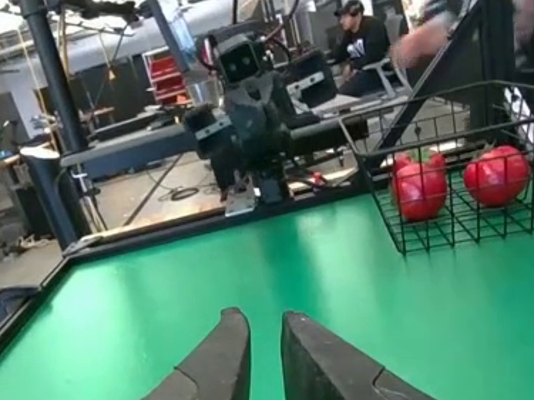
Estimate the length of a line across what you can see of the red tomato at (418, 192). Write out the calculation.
Physical span: about 6.6 cm
Endpoints: (393, 192), (446, 192)
Apparent span = 446 - 393 = 53 px
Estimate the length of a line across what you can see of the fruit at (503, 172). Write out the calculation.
Physical span: about 7.2 cm
Endpoints: (471, 195), (524, 159)
Apparent span = sqrt((524 - 471)^2 + (195 - 159)^2) = 64 px
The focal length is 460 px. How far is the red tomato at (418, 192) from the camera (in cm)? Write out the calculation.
Depth = focal length * physical span / apparent span = 460 * 6.6 / 53 = 57.3 cm
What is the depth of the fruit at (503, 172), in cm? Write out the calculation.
Depth = focal length * physical span / apparent span = 460 * 7.2 / 64 = 51.8 cm
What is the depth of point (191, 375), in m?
0.073
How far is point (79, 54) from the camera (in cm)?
440.7
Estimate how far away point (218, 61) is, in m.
0.560
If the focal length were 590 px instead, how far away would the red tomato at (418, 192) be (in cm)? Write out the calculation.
Depth = focal length * physical span / apparent span = 590 * 6.6 / 53 = 73.5 cm
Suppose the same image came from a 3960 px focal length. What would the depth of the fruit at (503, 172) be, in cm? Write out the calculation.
Depth = focal length * physical span / apparent span = 3960 * 7.2 / 64 = 445.5 cm
